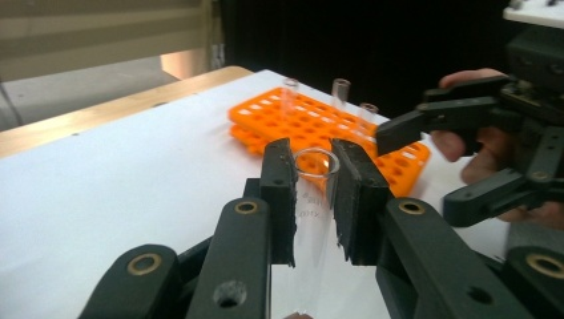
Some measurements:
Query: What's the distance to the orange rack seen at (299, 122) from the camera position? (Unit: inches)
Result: 14.8
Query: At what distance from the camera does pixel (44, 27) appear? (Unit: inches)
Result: 47.0
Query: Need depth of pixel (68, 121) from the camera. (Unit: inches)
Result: 17.4
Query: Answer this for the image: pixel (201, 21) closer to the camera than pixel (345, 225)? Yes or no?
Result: no
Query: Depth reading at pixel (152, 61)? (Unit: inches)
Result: 90.6
